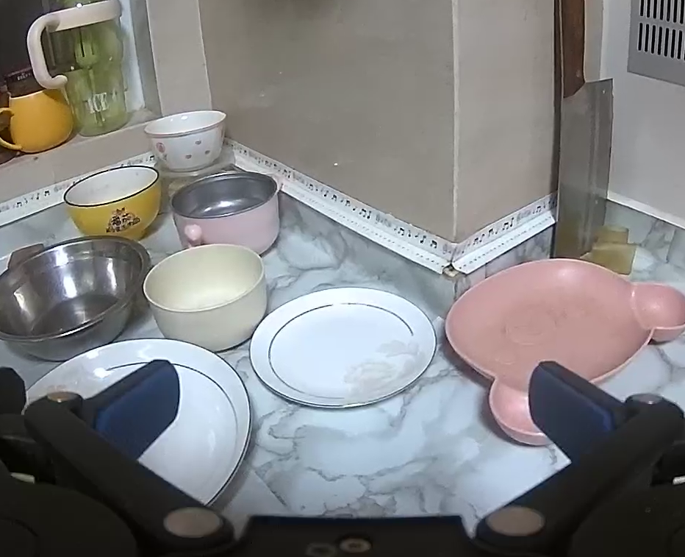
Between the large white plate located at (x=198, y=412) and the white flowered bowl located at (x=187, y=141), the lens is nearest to the large white plate.
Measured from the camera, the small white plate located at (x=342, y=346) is 47.6 centimeters away.
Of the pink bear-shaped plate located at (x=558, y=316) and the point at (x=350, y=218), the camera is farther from the point at (x=350, y=218).
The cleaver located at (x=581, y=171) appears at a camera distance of 51.5 centimeters.
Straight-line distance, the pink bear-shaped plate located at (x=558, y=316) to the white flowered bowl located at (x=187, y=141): 48.3 centimeters.
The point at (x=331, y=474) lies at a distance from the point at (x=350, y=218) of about 28.2 centimeters.
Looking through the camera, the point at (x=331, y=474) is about 36.5 centimeters away.
